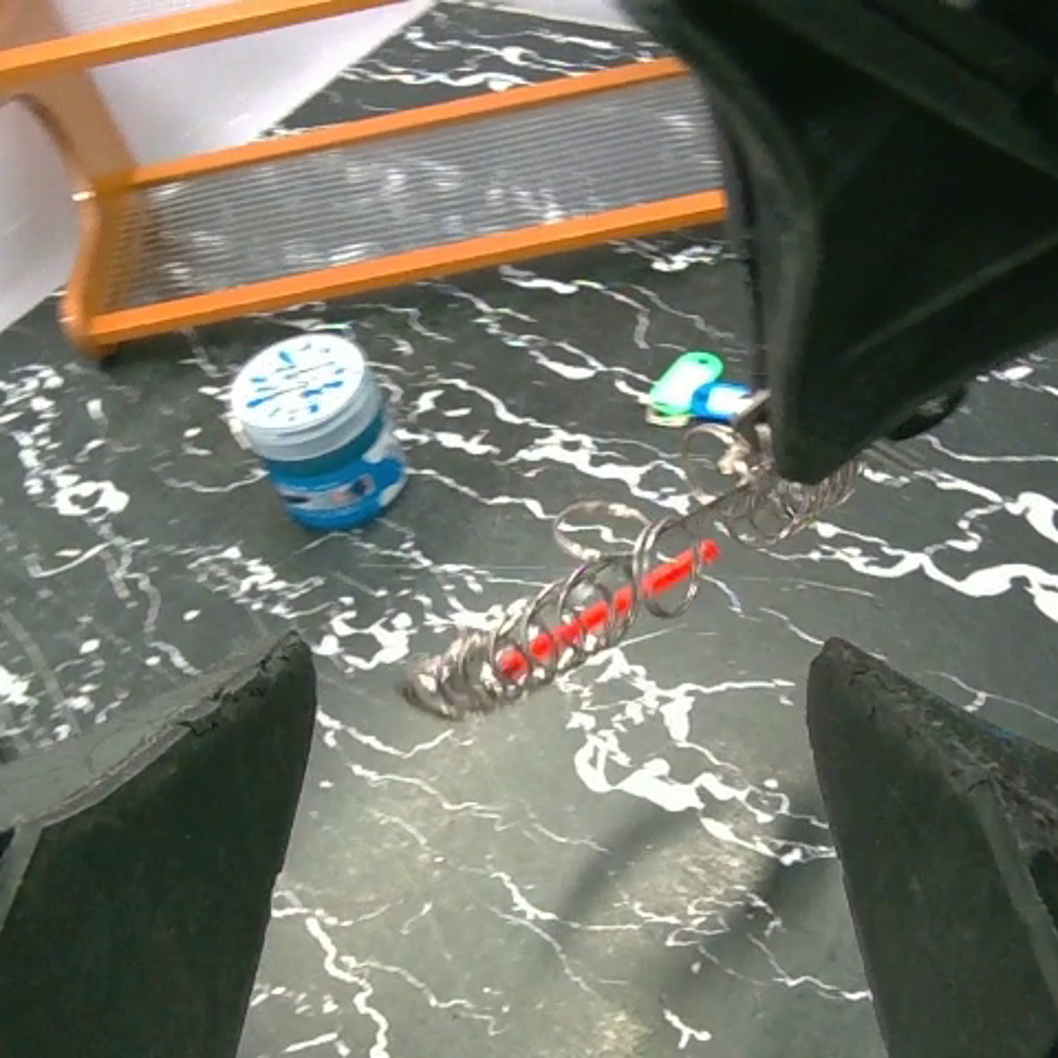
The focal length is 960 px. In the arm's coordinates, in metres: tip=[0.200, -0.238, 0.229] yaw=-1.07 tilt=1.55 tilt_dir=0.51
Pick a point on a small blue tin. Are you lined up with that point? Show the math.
Small blue tin: pixel (307, 402)
Going straight down, the gripper lands at: (642, 992)
Error right in the picture ≈ -0.133 m
Error up in the picture ≈ 0.227 m
Picture right, in the arm's axes = (cos(yaw), sin(yaw)) = (cos(-1.07), sin(-1.07)) = (0.480, -0.877)
Picture up, in the arm's axes = (-sin(yaw), cos(yaw)) = (0.877, 0.480)
Move = error right · picture right + error up · picture up = -0.133 · (0.480, -0.877) + 0.227 · (0.877, 0.480) = (0.135, 0.226) m
New position = tip + move = (0.200, -0.238) + (0.135, 0.226) = (0.335, -0.012) m
Length of the move = √(0.135² + 0.226²) = 0.263 m
Lined up (within 0.02 m)? 0.263 ≥ 0.02, so no
